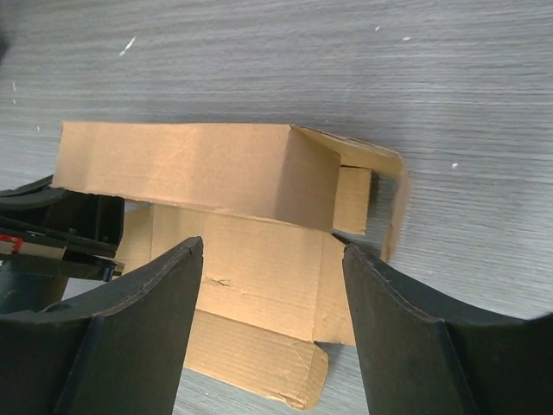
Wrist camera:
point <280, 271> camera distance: 27.2 centimeters.
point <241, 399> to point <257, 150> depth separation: 13.0 centimeters.
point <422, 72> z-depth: 22.2 centimeters.
